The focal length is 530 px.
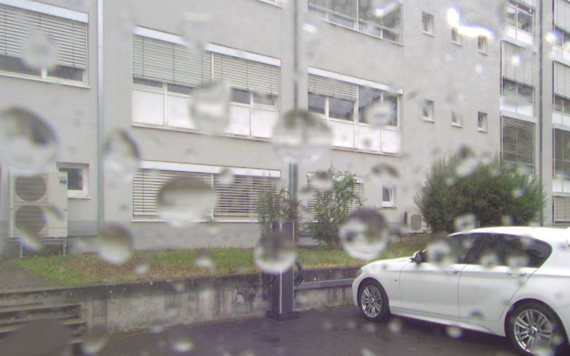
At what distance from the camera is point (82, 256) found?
34.6 feet

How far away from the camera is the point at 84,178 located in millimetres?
12408

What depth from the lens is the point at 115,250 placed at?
12.5m

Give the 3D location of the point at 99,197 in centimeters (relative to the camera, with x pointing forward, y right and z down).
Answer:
(1242, -419, 46)

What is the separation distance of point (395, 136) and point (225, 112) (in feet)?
21.8

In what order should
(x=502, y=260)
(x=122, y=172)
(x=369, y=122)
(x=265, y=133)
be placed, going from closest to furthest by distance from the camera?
(x=502, y=260) → (x=122, y=172) → (x=265, y=133) → (x=369, y=122)

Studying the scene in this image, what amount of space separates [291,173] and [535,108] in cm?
1416

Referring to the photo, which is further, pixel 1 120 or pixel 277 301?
pixel 1 120

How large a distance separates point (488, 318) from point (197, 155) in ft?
30.6

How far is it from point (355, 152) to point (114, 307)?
36.9 feet

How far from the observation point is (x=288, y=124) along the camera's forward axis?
1564 centimetres

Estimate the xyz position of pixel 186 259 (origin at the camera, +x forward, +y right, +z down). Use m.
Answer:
(10.35, -1.90, 1.51)

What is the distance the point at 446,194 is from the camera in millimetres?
13599

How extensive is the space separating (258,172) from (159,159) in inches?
113

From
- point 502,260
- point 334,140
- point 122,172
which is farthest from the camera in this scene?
point 334,140

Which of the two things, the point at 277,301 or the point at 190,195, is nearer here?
the point at 277,301

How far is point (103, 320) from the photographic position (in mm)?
6930

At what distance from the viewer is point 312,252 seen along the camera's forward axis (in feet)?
42.4

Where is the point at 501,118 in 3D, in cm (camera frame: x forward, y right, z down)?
(2212, 916, -244)

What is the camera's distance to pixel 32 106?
11802 millimetres

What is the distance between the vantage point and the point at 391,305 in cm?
749

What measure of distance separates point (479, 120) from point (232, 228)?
1216 centimetres
